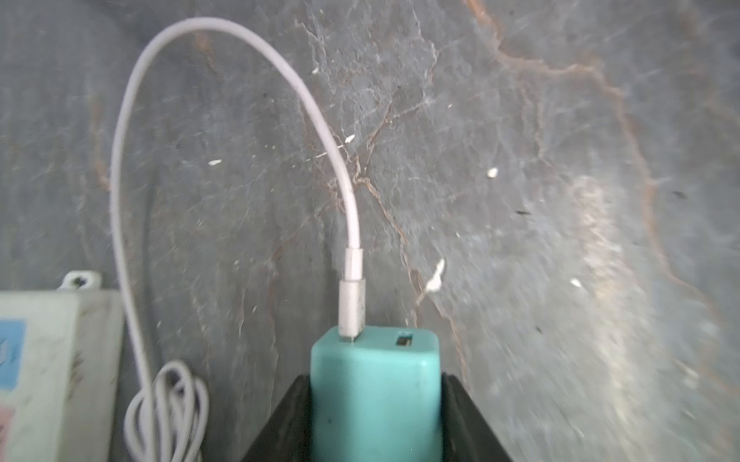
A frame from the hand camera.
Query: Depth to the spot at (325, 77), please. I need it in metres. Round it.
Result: 0.17
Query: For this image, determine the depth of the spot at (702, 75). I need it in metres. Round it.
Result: 0.12
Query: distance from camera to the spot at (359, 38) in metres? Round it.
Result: 0.17
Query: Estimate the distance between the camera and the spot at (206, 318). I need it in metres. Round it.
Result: 0.17
